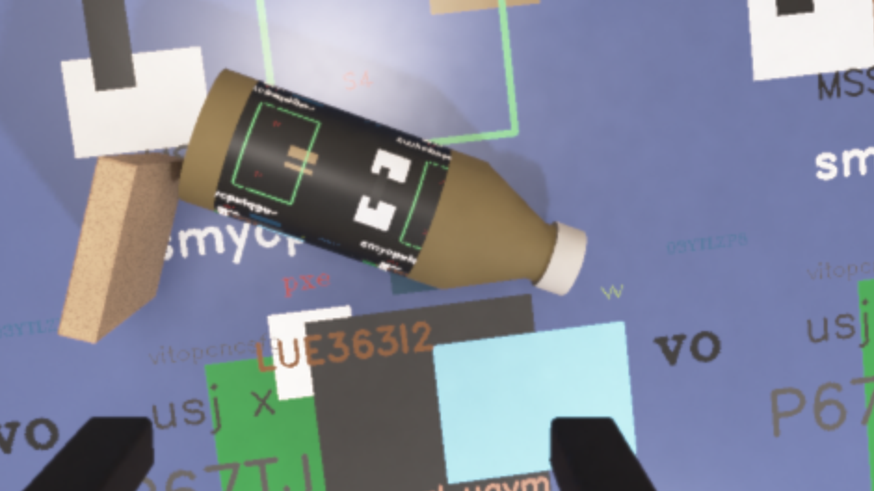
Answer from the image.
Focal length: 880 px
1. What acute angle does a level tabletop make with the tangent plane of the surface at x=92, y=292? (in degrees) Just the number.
0
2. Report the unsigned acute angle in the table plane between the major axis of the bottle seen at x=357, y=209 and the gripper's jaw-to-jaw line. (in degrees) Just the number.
19
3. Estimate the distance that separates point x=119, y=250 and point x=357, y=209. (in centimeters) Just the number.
9.1
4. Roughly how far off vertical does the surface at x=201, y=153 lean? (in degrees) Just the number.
78
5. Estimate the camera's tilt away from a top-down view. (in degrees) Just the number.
9
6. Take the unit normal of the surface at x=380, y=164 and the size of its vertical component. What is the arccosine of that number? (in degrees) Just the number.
27
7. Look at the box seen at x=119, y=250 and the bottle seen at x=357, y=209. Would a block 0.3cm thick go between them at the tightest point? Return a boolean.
True
